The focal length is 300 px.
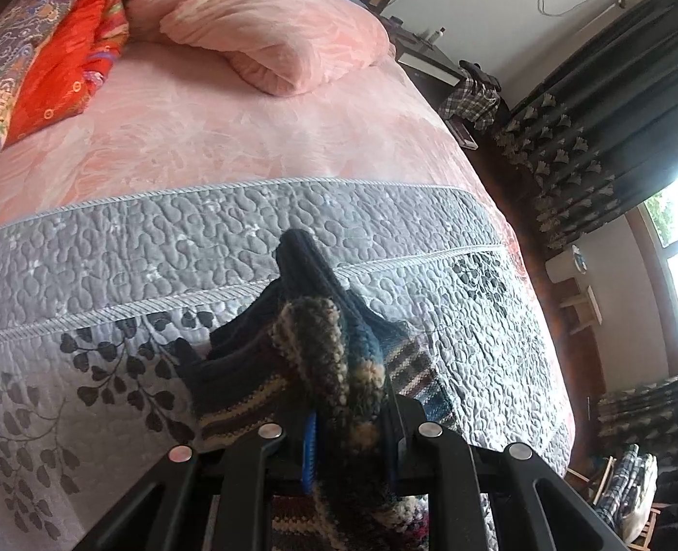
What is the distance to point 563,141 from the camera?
5.149 ft

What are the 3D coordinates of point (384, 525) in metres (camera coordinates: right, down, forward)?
(0.017, 0.098, 0.085)

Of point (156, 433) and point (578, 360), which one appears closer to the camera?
point (156, 433)

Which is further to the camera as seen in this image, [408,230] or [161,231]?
[408,230]

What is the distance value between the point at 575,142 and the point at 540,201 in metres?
0.573

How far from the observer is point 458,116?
1.751 metres

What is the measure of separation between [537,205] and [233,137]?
7.282 feet

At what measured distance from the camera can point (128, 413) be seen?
0.728 ft

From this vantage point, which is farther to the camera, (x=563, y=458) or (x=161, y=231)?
(x=563, y=458)

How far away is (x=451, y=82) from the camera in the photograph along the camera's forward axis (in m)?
1.372

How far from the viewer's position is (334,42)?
1.478 feet

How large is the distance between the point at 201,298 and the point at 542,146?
8.011 ft

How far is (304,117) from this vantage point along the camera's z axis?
1.698 feet

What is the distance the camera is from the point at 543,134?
1.688m

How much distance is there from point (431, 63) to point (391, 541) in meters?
1.721

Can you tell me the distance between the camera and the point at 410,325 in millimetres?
424

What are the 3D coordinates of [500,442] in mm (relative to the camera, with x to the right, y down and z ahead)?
(290, 296, 414)

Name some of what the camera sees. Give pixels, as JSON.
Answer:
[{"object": "knitted striped sock", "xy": [333, 355]}]
